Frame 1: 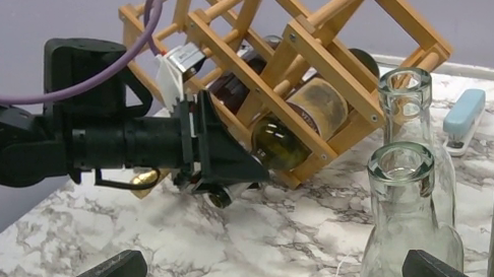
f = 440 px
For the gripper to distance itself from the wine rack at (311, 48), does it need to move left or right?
left
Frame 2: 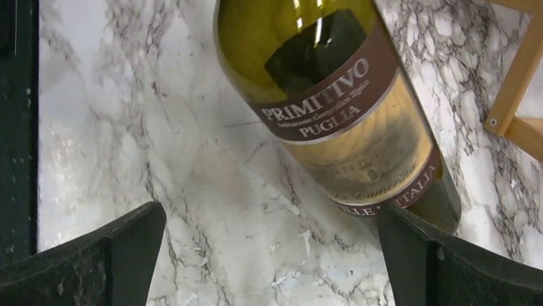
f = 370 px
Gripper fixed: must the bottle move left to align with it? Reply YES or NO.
YES
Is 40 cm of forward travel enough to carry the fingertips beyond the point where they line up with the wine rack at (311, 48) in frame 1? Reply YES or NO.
YES
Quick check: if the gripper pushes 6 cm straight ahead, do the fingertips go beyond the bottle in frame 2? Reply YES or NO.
YES
